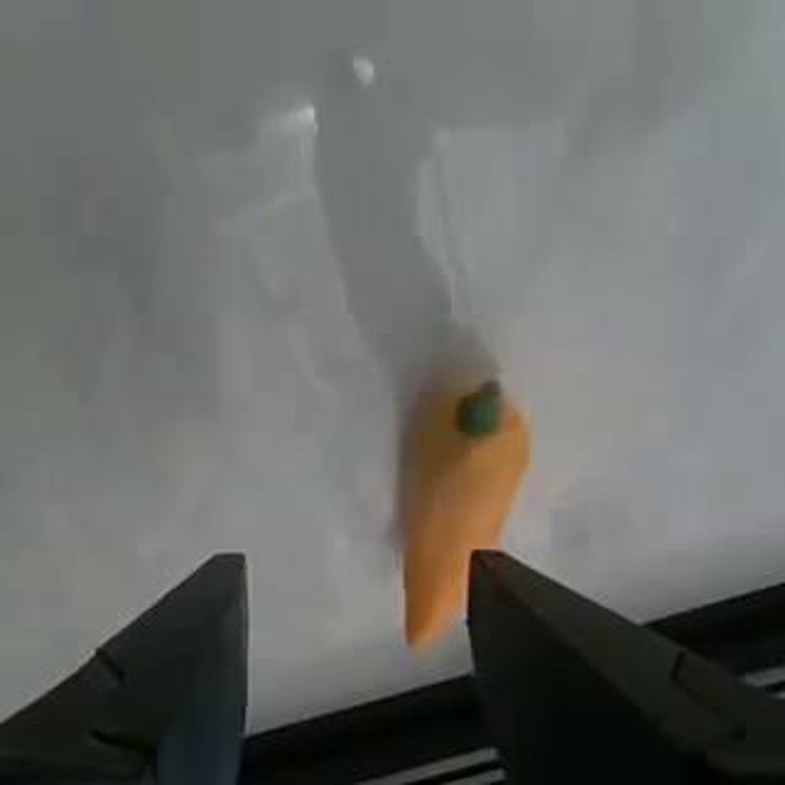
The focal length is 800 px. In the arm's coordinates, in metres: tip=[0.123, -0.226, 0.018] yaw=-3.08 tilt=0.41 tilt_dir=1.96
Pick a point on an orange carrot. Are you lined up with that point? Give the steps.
Orange carrot: pixel (459, 501)
Spot straight below the gripper: (315, 438)
Error right in the picture ≈ 0.025 m
Error up in the picture ≈ -0.014 m
Picture right, in the arm's axes = (cos(yaw), sin(yaw)) = (cos(-3.08), sin(-3.08)) = (-0.998, -0.062)
Picture up, in the arm's axes = (-sin(yaw), cos(yaw)) = (0.062, -0.998)
Move = error right × picture right + error up × picture up = 0.025 × (-0.998, -0.062) + (-0.014) × (0.062, -0.998) = (-0.026, 0.012) m
Target = tip + move = (0.123, -0.226) + (-0.026, 0.012) = (0.097, -0.214) m
Length of the move = √((-0.026)² + 0.012²) = 0.029 m
Lined up (within 0.02 m)? 0.029 ≥ 0.02, so no
